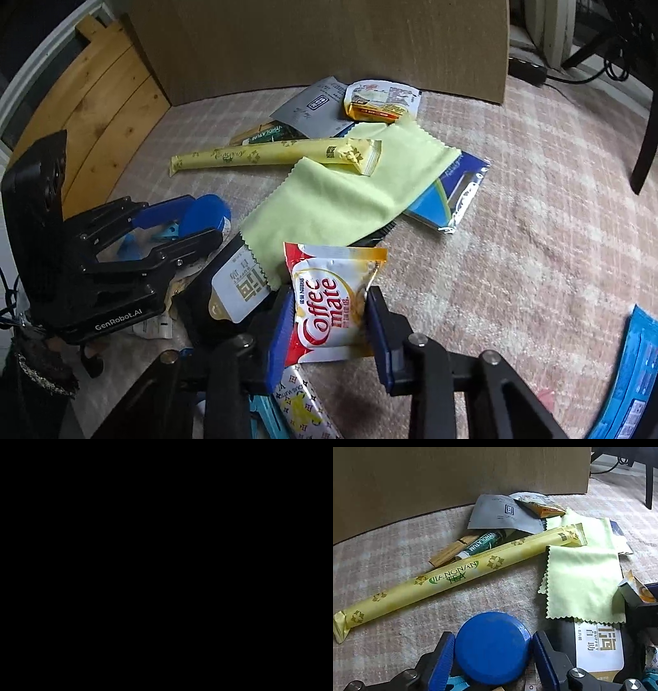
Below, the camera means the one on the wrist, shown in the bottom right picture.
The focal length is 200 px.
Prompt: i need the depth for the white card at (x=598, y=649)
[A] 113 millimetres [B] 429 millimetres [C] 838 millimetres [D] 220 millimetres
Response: [A]

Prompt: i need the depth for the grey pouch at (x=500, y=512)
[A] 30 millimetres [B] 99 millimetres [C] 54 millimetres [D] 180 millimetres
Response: [D]

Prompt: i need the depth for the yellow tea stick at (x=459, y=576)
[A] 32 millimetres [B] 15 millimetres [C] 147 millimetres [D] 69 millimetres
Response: [C]

